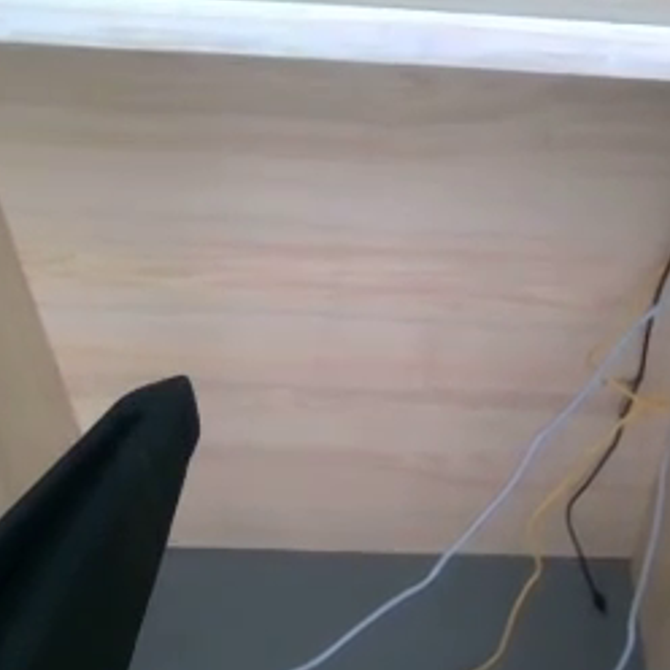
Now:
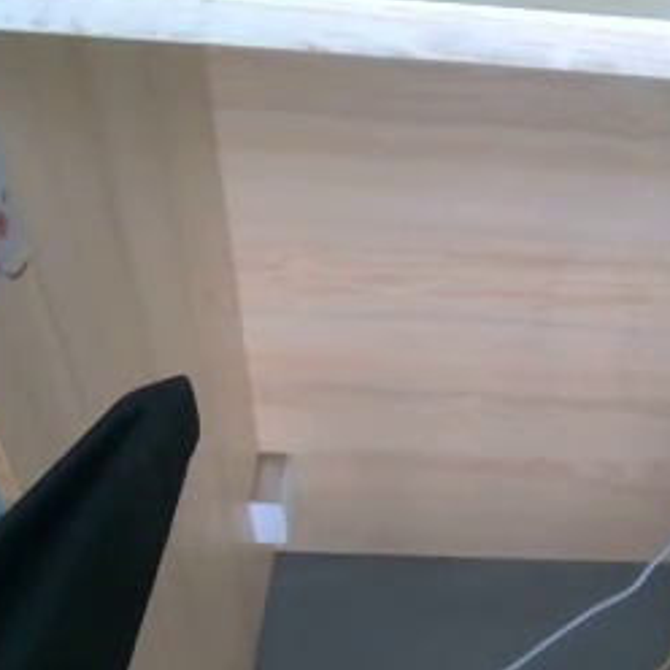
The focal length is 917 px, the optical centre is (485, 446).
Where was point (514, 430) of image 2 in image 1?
[332, 422]
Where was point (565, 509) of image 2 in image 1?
[402, 501]
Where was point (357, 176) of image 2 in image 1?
[118, 167]
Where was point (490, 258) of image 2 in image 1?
[268, 247]
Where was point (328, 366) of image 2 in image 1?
[132, 357]
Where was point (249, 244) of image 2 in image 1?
[27, 236]
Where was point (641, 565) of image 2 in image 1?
[489, 559]
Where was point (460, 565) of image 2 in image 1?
[306, 558]
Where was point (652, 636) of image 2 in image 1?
[489, 629]
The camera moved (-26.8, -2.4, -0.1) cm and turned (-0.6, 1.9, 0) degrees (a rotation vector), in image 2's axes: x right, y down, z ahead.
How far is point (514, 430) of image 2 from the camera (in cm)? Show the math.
In image 1: (332, 422)
Lens distortion: small
Corrected for the turn = (332, 422) rotated by (0.6, -1.9, 0) degrees = (301, 412)
Parallax in x = 301 - 514 = -213 px
Pixels from centre = 301 - 485 = -184 px
Depth = (focal length · move right - pixels from centre · move ahead) / parallax = (917 · (-26.8) - (-184) · (-0.1)) / (-213) = (-24575.6 - 18.4) / (-213) = -24594 / (-213) = 115.5 cm
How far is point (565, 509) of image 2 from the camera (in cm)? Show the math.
In image 1: (402, 501)
Lens distortion: small
Corrected for the turn = (402, 501) rotated by (0.6, -1.9, 0) degrees = (371, 492)
Parallax in x = 371 - 565 = -194 px
Pixels from centre = 371 - 485 = -114 px
Depth = (focal length · move right - pixels from centre · move ahead) / parallax = (917 · (-26.8) - (-114) · (-0.1)) / (-194) = (-24575.6 - 11.4) / (-194) = -24587 / (-194) = 126.7 cm
